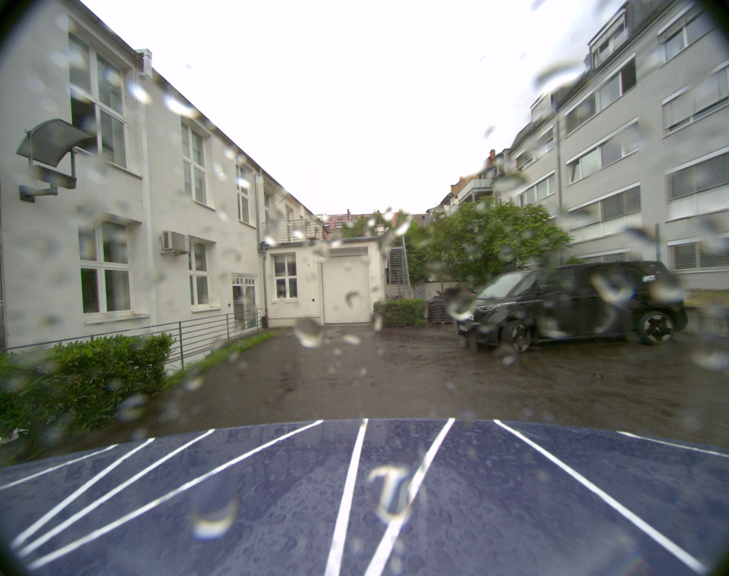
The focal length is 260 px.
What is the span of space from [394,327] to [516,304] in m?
4.87

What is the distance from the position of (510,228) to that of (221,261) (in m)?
16.2

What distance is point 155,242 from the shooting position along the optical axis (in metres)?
6.96

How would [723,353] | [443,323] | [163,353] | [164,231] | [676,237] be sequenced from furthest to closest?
[676,237] → [443,323] → [164,231] → [723,353] → [163,353]

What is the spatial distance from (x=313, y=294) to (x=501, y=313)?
28.2 ft

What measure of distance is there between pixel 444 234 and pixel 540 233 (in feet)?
18.3

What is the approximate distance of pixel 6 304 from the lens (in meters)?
4.24

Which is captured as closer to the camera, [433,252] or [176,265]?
[176,265]

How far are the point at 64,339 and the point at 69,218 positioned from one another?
7.82 feet

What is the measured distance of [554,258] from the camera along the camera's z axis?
1795cm

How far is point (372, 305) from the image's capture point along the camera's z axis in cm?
1191

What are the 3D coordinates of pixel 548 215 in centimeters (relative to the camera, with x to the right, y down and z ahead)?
(1155, -479, 1625)

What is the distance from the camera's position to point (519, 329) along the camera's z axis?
545 centimetres

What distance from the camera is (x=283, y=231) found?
50.7ft

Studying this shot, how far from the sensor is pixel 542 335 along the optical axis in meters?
5.44

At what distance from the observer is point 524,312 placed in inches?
213

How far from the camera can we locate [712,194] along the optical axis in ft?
32.0

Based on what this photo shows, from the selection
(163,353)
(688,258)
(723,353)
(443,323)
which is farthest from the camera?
(688,258)

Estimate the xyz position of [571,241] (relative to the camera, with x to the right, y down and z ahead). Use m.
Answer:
(11.05, -2.63, 13.74)

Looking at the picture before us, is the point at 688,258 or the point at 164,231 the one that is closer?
the point at 164,231

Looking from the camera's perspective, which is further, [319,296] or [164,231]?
[319,296]

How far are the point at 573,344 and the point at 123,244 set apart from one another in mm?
10859

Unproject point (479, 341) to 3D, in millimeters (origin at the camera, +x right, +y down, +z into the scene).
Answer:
(2517, 1128, 5700)
